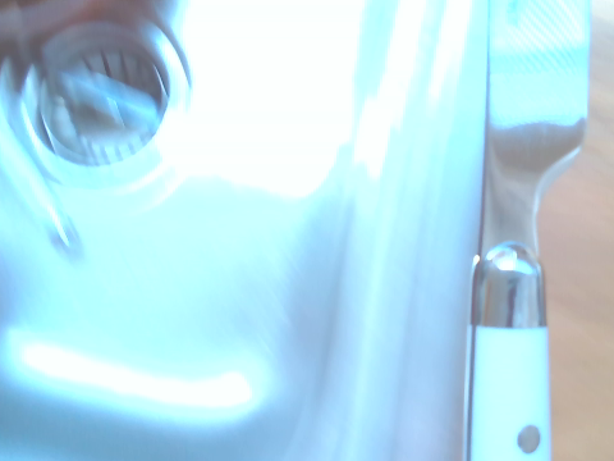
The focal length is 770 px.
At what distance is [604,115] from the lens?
0.250m

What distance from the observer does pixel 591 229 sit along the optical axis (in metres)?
0.246

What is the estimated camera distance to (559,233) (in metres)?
0.246

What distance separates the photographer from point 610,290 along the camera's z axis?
0.244 metres

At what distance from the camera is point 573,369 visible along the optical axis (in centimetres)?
24.2

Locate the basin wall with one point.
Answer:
(241, 373)

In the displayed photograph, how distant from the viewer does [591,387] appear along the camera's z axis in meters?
0.241

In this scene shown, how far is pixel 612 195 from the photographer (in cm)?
24.6

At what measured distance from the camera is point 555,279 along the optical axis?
245 mm

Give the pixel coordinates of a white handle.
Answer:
[508, 437]
